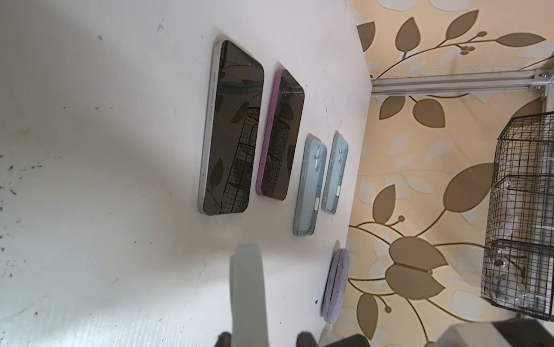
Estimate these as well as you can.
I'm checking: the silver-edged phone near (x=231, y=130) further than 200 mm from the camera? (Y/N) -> Y.
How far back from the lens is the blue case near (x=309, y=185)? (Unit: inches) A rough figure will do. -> The blue case near (x=309, y=185) sits about 18 in away.
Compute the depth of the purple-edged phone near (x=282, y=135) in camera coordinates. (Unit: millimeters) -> 351 mm or so.
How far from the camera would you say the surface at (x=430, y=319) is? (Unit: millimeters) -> Around 680 mm.
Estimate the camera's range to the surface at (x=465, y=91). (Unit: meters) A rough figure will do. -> Approximately 0.77 m.
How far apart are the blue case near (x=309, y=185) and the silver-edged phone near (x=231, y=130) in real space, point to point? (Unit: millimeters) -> Roughly 234 mm in a straight line.
